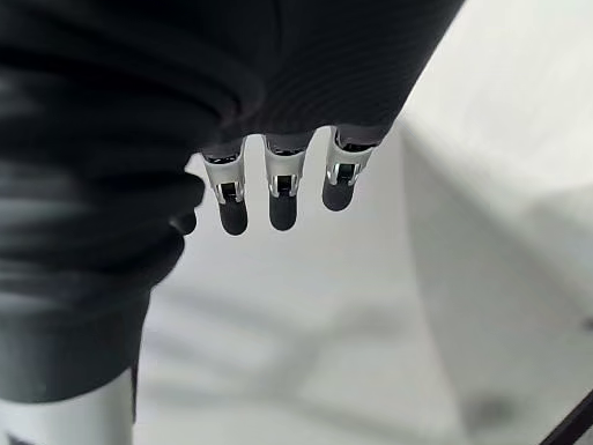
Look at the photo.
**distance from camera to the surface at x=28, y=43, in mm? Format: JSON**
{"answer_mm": 40}

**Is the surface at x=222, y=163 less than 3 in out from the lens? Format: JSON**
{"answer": false}

